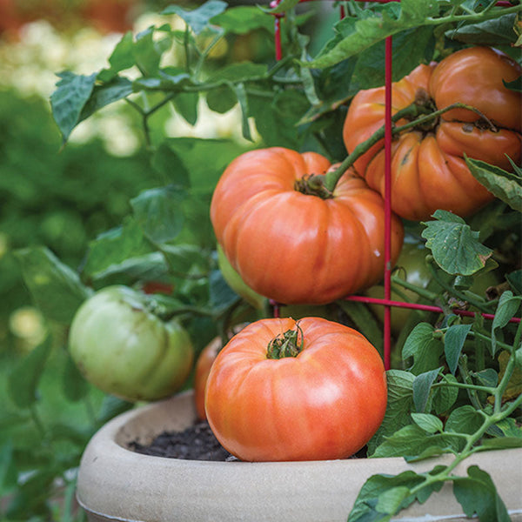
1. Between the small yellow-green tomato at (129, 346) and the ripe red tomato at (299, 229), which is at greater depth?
the small yellow-green tomato
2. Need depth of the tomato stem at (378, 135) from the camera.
55.1 centimetres
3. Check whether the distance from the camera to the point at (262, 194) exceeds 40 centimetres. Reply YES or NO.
YES
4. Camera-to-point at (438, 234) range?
49.6 centimetres
